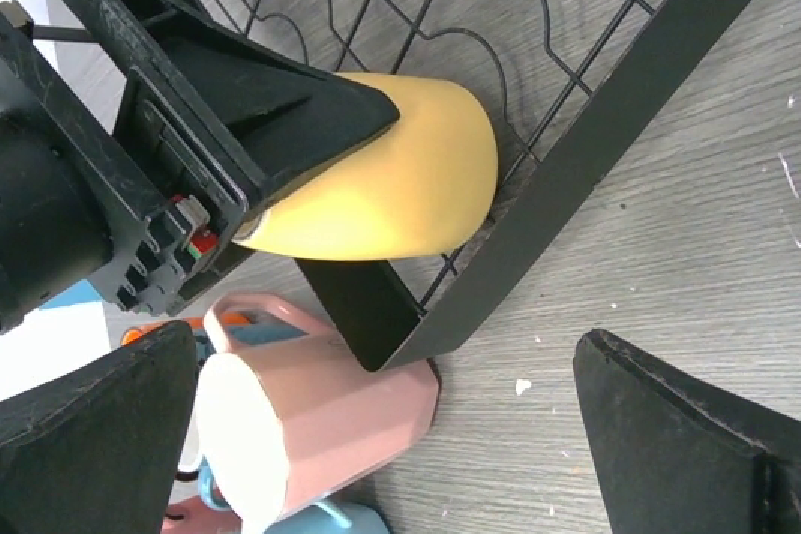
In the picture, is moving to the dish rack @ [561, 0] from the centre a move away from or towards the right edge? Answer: towards
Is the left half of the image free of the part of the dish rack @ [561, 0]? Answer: yes
